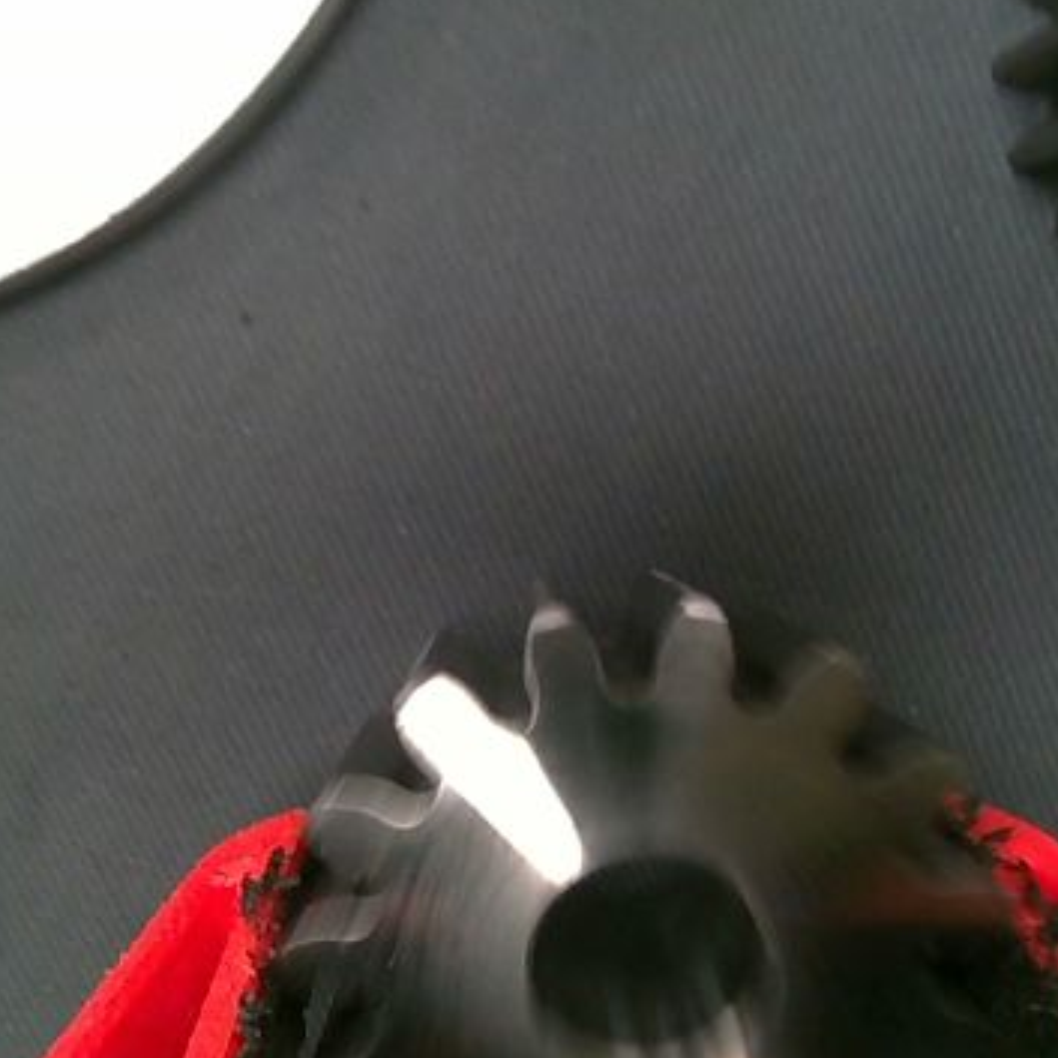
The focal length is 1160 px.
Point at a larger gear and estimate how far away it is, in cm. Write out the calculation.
Location: (508, 933)
Opposite edges: (317, 813), (903, 1057)
Size in pixels = √((903 - 317)² + (1057 - 813)²) = 635 px
Real size ≈ 4.3 cm
Distance from the camera = focal length · real size / size in pixels = 1160 · 4.3 / 635 = 7.9 cm
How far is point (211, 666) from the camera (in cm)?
11.0
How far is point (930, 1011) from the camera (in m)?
0.08
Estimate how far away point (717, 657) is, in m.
0.08
